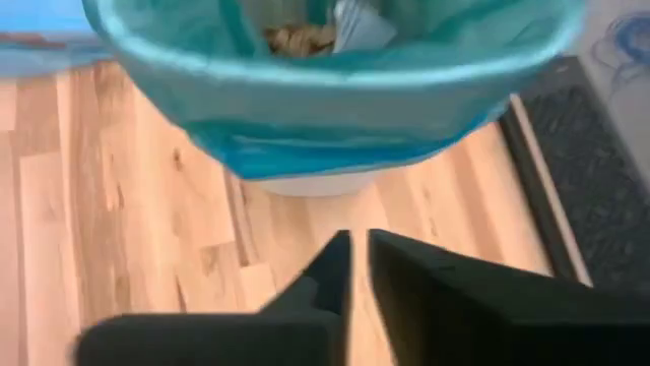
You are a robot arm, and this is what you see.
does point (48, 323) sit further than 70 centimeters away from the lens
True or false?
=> False
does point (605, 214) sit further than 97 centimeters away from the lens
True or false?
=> False
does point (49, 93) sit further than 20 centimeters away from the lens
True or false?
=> True
